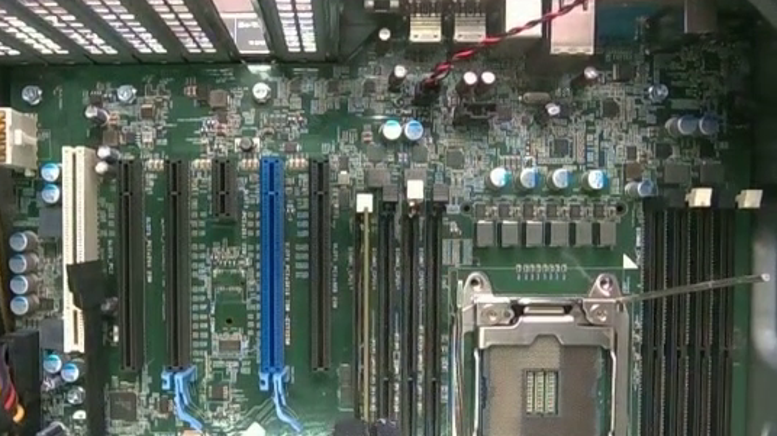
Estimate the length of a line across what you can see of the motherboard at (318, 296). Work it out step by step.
Physical span: about 32.2 cm
Endpoints: (16, 296), (747, 296)
Span in the image = 747 - 16 = 731 px
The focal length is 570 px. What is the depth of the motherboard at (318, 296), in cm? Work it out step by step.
Distance from the camera = focal length * physical span / span in the image = 570 * 32.2 / 731 = 25.1 cm
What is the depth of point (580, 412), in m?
0.25
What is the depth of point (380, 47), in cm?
24.4
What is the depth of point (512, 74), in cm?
24.9
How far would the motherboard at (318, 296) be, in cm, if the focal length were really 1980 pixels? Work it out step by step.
Distance from the camera = focal length * physical span / span in the image = 1980 * 32.2 / 731 = 87.2 cm
